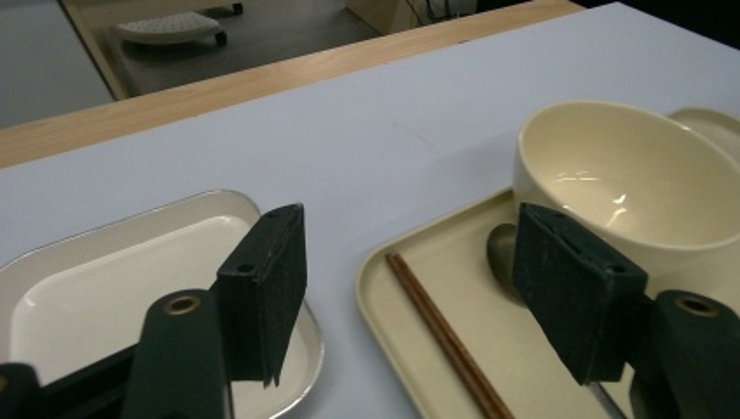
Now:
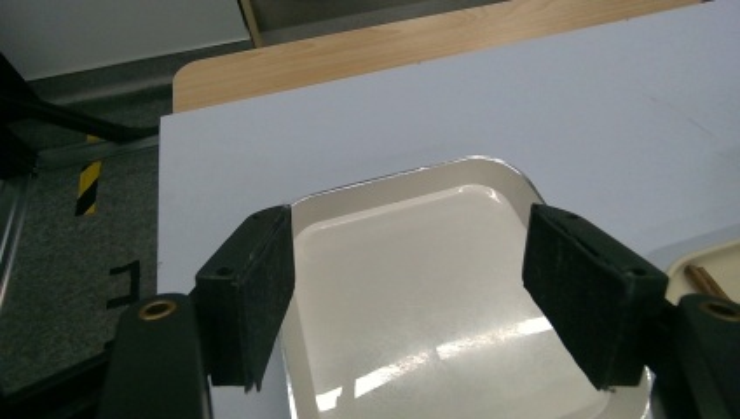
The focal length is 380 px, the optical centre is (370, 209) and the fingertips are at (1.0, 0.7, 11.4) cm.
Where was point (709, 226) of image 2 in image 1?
[418, 220]
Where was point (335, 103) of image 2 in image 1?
[103, 161]
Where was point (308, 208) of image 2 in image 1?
[35, 263]
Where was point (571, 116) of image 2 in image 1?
[322, 145]
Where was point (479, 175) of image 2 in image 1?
[221, 207]
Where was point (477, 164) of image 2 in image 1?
[216, 198]
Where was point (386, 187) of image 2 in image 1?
[125, 230]
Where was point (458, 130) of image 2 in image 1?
[218, 170]
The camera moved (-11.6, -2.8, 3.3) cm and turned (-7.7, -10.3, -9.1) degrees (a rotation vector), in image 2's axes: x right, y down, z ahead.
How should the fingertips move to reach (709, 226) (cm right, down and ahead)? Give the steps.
Same point in image 1: (418, 220)
Lens distortion: small
Without the rotation = (418, 220) rotated by (7.7, 10.3, 9.1) degrees = (492, 182)
Parallax in x = 492 − 709 = -217 px
Pixels from centre = 492 − 370 = 122 px
Depth = (focal length × move right − pixels from centre × move ahead) / parallax = (380 × (-11.6) − 122 × 3.3) / (-217) = (-4408 − 402.6) / (-217) = -4810.6 / (-217) = 22.2 cm
Right of the camera ≈ 20.0 cm
Down from the camera ≈ 1.0 cm
From the fingertips = (right, down, depth) − fingertips = (20.0, 1.0, 22.2) − (1.0, 0.7, 11.4) = (19.0, 0.3, 10.8) cm
Would the fingertips close on that exact spot? no
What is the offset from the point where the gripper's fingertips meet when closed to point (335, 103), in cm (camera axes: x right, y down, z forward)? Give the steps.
Same point in image 1: (103, 161)
Lens distortion: small
Without the rotation = (103, 161) rotated by (7.7, 10.3, 9.1) degrees = (201, 81)
Parallax in x = 201 − 335 = -134 px
Pixels from centre = 201 − 370 = -169 px
Depth = (focal length × move right − pixels from centre × move ahead) / parallax = (380 × (-11.6) − (-169) × 3.3) / (-134) = (-4408 − (-557.7)) / (-134) = -3850.3 / (-134) = 28.7 cm
Right of the camera = (x − centre x) × depth / focal length = (335 − 370) × 28.7 / 380 = -2.6 cm
Down from the camera = (y − centre y) × depth / focal length = (103 − 209) × 28.7 / 380 = -8.0 cm
From the fingertips = (right, down, depth) − fingertips = (-2.6, -8.0, 28.7) − (1.0, 0.7, 11.4) = (-3.6, -8.7, 17.3) cm
Would the fingertips close on that exact spot? no
